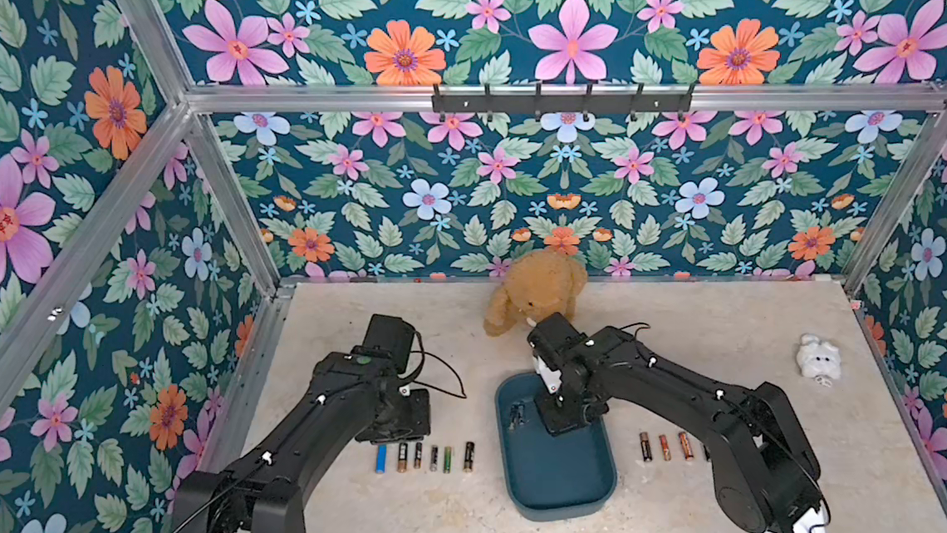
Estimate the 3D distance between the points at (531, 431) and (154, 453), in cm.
57.7
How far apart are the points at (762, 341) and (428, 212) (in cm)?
67.3
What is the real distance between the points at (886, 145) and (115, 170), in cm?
119.7
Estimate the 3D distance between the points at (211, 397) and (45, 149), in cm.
49.7
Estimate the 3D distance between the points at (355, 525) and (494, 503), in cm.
21.1
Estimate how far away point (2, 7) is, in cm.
65.3
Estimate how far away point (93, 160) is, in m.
0.788
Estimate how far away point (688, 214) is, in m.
1.159
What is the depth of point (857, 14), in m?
0.870
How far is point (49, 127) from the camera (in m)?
0.722
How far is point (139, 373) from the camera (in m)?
0.895
